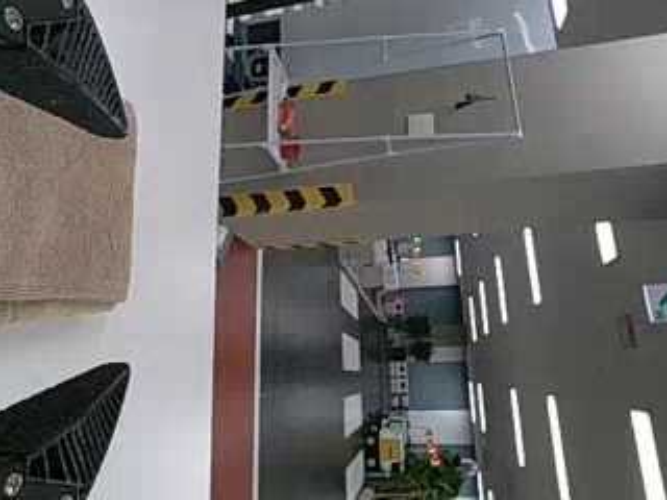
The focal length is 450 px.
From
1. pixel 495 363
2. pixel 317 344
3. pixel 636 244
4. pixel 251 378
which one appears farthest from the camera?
pixel 495 363

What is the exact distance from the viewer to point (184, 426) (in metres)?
0.51

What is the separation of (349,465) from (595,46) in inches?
218.59

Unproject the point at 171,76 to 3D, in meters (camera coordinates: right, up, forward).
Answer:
(-0.195, 0.210, 0.532)

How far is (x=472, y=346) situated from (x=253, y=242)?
9804 mm

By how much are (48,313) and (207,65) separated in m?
0.45

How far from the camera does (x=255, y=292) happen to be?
3.12 m

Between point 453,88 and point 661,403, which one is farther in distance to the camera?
point 661,403

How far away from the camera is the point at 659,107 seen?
6.939 feet

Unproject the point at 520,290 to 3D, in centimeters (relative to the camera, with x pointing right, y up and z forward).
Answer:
(286.0, -62.7, 714.8)

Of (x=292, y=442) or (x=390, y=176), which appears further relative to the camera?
(x=292, y=442)

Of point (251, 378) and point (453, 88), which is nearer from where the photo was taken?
point (453, 88)

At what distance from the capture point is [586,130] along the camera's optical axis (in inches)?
84.92

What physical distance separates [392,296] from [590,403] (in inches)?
320.49

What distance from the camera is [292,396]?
3804 mm

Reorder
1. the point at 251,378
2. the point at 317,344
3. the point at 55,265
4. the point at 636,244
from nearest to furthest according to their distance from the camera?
the point at 55,265 < the point at 251,378 < the point at 636,244 < the point at 317,344

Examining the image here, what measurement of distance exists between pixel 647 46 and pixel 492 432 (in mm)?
9181

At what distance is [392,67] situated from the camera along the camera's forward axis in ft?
8.12

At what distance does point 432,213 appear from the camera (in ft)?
8.38

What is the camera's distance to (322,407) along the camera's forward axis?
4.80 meters

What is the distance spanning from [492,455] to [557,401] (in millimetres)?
4900

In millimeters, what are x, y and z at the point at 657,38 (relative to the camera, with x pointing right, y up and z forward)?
(1513, 993, 2196)

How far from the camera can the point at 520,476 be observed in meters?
7.36
